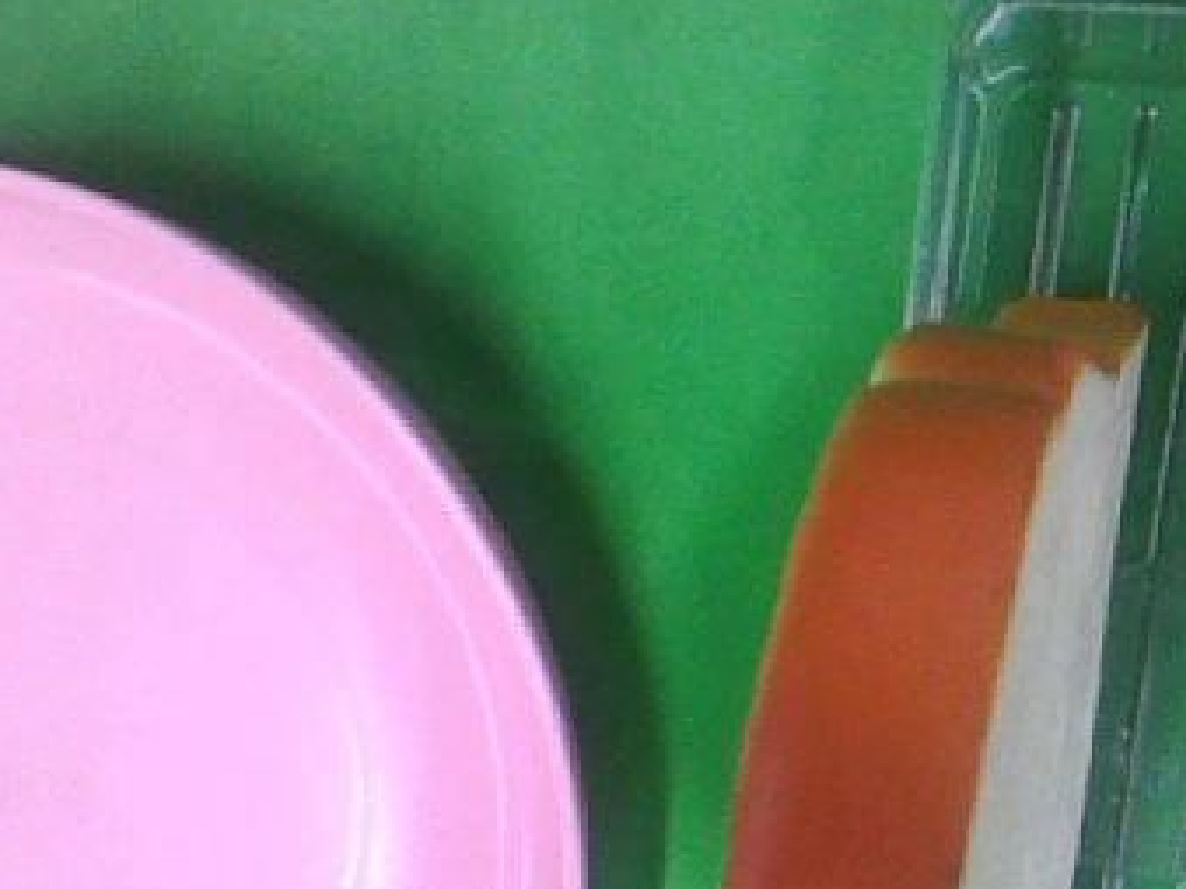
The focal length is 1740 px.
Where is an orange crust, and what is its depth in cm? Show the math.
Location: (879, 677)
Edge pixels: (735, 809), (960, 860)
Span in pixels = sqrt((960 - 735)^2 + (860 - 809)^2) = 231 px
Physical span ≈ 2.1 cm
Depth = focal length * physical span / span in pixels = 1740 * 2.1 / 231 = 15.8 cm
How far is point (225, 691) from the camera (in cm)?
30.3
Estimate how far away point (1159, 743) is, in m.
0.278
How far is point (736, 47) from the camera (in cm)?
27.5
